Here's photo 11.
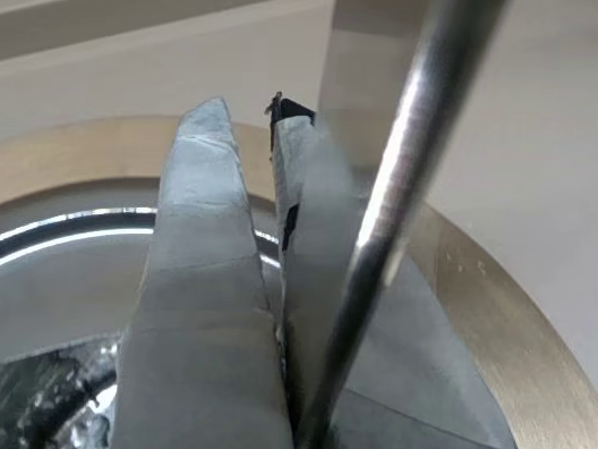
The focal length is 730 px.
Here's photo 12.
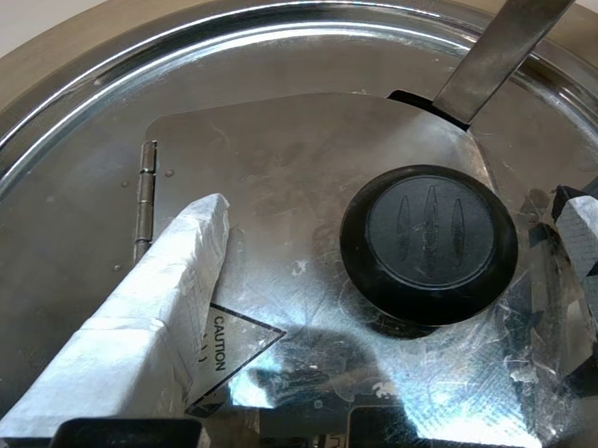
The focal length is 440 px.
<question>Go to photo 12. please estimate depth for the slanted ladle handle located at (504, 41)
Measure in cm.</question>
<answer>11.8</answer>
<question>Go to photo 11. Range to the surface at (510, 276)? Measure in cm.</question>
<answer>25.8</answer>
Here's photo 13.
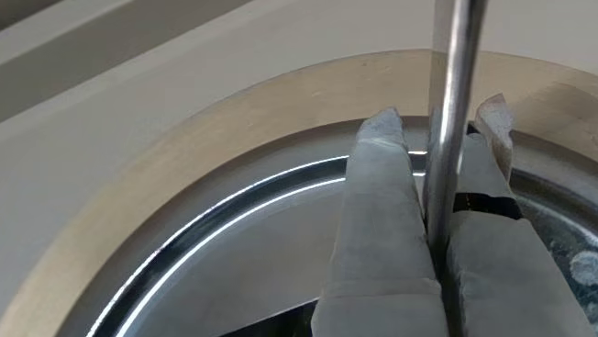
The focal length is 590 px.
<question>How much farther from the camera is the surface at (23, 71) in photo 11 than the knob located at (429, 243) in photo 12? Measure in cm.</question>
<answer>17.6</answer>
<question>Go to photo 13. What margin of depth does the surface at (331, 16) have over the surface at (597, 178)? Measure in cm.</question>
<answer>5.5</answer>
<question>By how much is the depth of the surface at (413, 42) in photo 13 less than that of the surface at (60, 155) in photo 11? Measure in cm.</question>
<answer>4.1</answer>
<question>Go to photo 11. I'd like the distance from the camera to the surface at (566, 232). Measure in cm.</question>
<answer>26.5</answer>
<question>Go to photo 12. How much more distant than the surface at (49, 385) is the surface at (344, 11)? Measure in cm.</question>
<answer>9.6</answer>
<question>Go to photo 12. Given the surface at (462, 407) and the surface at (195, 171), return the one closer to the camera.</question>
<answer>surface at (462, 407)</answer>
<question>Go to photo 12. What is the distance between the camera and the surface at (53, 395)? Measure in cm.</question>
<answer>6.9</answer>
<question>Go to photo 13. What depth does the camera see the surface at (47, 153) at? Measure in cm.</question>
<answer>24.6</answer>
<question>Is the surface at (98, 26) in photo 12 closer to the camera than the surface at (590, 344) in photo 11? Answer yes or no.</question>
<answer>Yes.</answer>
